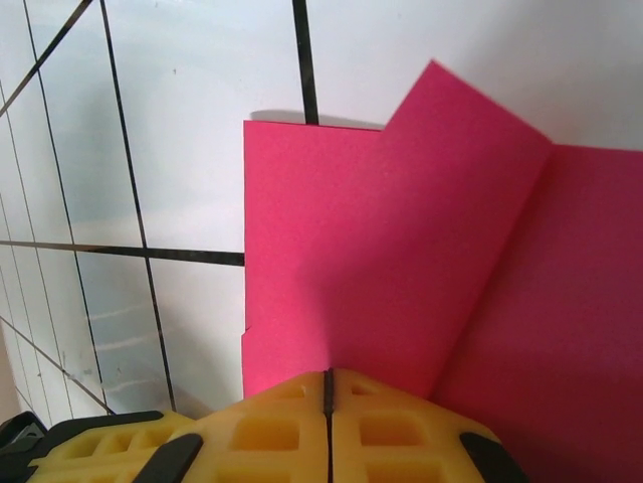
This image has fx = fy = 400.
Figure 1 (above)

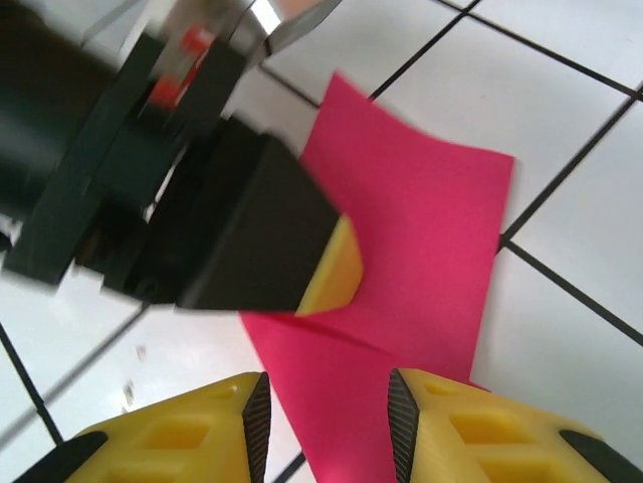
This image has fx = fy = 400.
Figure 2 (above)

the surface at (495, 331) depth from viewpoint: 160 millimeters
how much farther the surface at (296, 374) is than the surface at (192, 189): 54 millimeters
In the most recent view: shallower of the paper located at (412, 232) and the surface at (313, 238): The surface at (313, 238)
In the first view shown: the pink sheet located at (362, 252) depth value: 80 millimeters
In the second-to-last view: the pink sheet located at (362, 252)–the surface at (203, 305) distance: 75 millimeters
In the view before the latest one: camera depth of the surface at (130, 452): 129 millimeters
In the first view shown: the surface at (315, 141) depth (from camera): 83 millimeters
